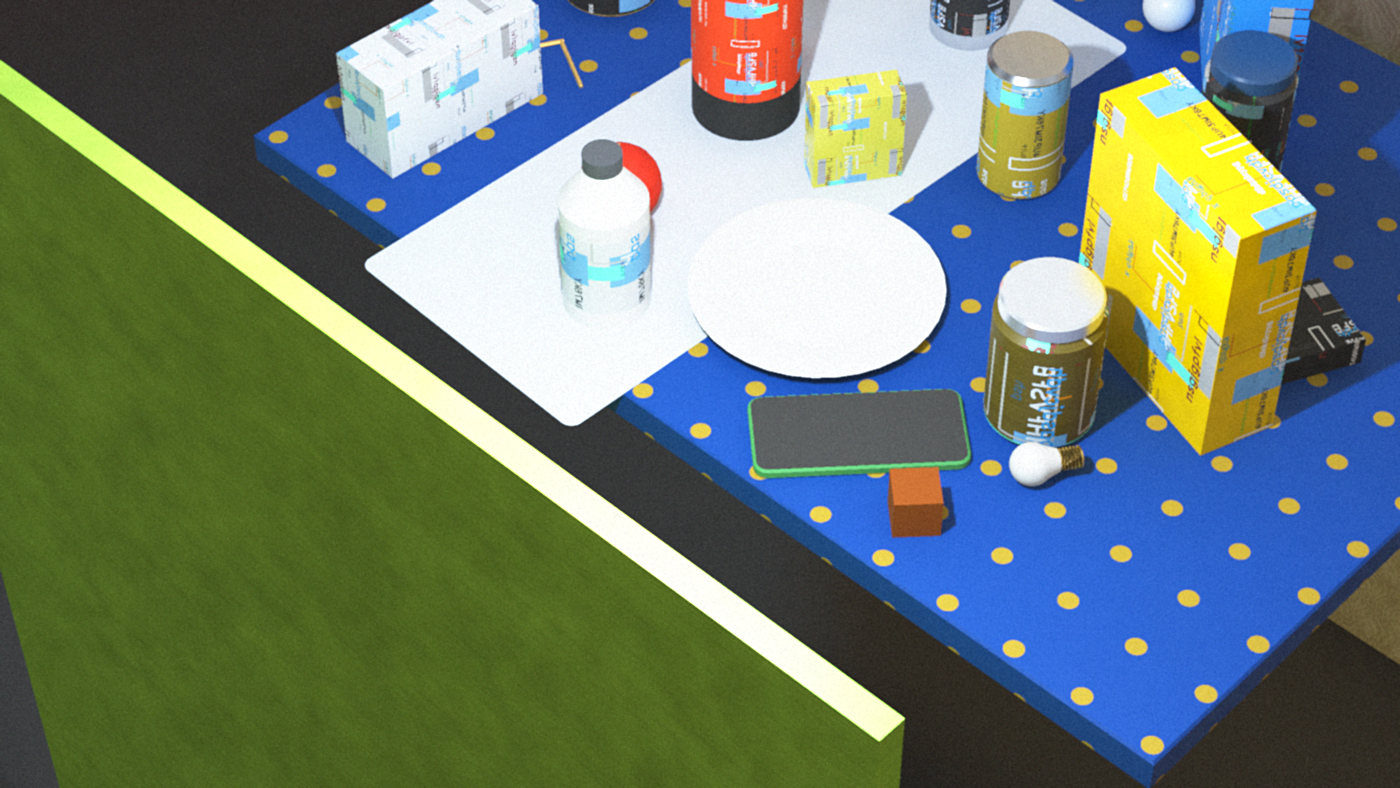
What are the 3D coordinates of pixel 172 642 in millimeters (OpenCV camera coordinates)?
(-397, 187, 2171)

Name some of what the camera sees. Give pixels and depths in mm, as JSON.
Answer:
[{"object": "phone", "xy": [857, 433], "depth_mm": 2073}, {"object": "box", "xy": [438, 78], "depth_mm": 2247}]

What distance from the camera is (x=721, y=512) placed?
297.2 cm

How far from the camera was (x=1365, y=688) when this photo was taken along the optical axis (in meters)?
2.812

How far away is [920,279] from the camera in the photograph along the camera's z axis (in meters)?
2.178

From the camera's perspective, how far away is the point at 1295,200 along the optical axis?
1.941 m

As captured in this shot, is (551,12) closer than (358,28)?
Yes

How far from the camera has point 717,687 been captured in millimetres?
1583

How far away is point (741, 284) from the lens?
218.5 cm

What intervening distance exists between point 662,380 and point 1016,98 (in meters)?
0.347

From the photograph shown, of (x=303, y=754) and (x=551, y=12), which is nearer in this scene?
(x=303, y=754)

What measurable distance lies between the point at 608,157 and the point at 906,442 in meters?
0.296

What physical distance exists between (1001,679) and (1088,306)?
26.6 cm

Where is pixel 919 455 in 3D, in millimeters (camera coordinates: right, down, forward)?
(157, 44, 2058)

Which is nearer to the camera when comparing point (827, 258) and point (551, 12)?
point (827, 258)

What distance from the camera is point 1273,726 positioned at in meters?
2.780

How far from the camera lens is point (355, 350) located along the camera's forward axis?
168.5 cm

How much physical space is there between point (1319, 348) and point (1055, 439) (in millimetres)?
215
